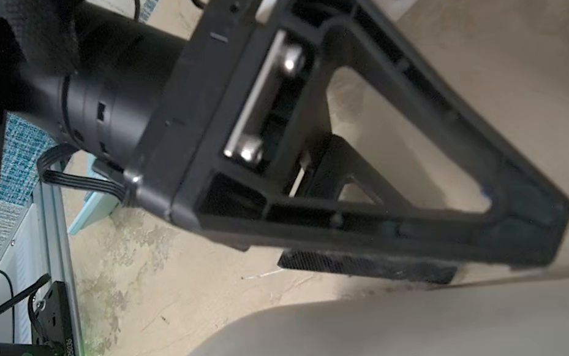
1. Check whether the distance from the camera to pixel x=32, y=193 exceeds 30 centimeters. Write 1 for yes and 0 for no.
1
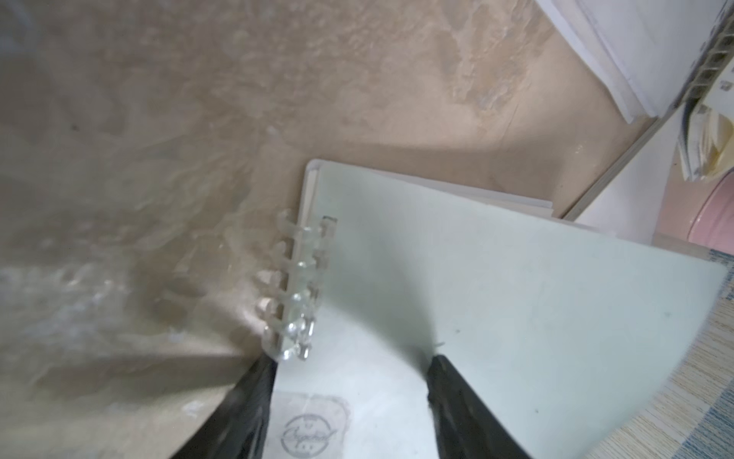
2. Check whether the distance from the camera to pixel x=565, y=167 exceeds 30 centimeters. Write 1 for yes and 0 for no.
0
